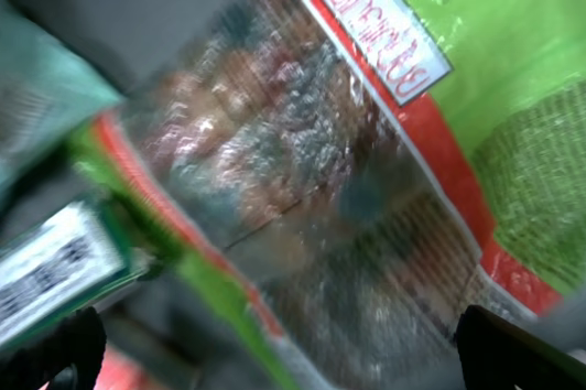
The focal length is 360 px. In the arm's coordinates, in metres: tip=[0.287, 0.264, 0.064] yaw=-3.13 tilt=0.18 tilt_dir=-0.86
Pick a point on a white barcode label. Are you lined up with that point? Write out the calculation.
White barcode label: at (19, 289)
Spot straight below the gripper: (294, 249)
Error right in the image: about -0.092 m
Error up in the image: about -0.006 m
Image right, in the arm's axes = (cos(yaw), sin(yaw)) = (cos(-3.13), sin(-3.13)) = (-1.000, -0.012)
Image up, in the arm's axes = (-sin(yaw), cos(yaw)) = (0.012, -1.000)
Move = error right * image right + error up * image up = -0.092 * (-1.000, -0.012) + (-0.006) * (0.012, -1.000) = (0.092, 0.007) m
Target = tip + move = (0.287, 0.264) + (0.092, 0.007) = (0.379, 0.271) m
Distance to move = sqrt(0.092^2 + 0.007^2) = 0.092 m
Lined up (within 0.02 m)? 0.092 >= 0.02, so no
